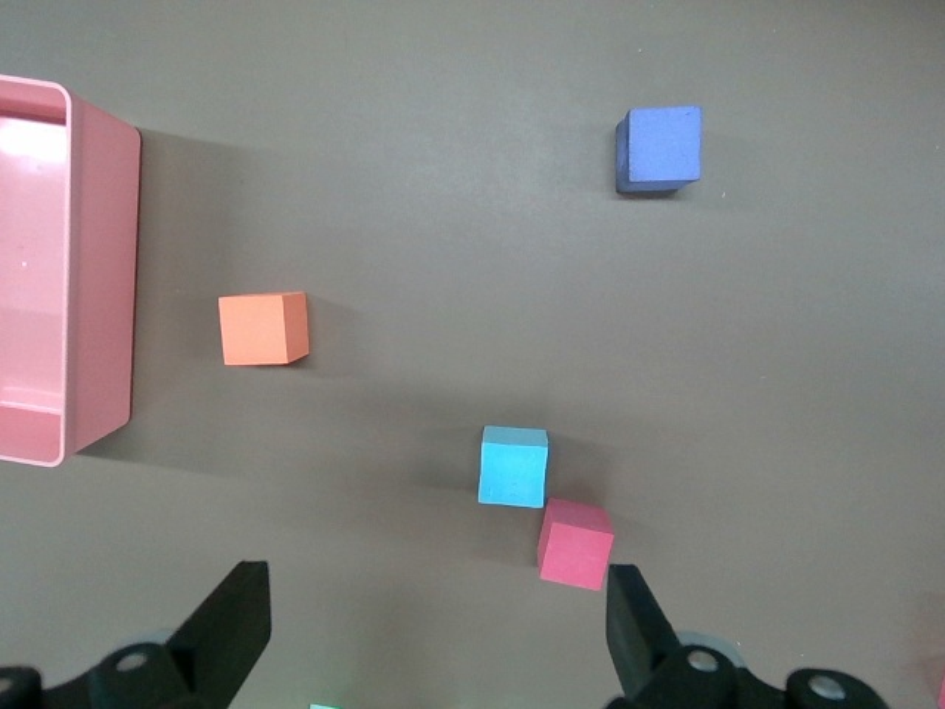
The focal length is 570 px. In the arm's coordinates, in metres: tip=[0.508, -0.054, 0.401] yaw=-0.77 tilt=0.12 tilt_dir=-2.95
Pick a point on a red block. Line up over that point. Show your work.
Red block: pixel (576, 542)
Spot straight below the gripper: (494, 347)
Gap right in the picture ≈ 0.077 m
Gap up in the picture ≈ -0.172 m
Picture right, in the arm's axes = (cos(yaw), sin(yaw)) = (cos(-0.77), sin(-0.77)) = (0.718, -0.696)
Picture up, in the arm's axes = (-sin(yaw), cos(yaw)) = (0.696, 0.718)
Move = gap right × picture right + gap up × picture up = 0.077 × (0.718, -0.696) + (-0.172) × (0.696, 0.718) = (-0.064, -0.177) m
Target = tip + move = (0.508, -0.054) + (-0.064, -0.177) = (0.444, -0.231) m
Length of the move = √((-0.064)² + (-0.177)²) = 0.188 m
Lined up before moving (within 0.02 m)? 0.188 ≥ 0.02, so no
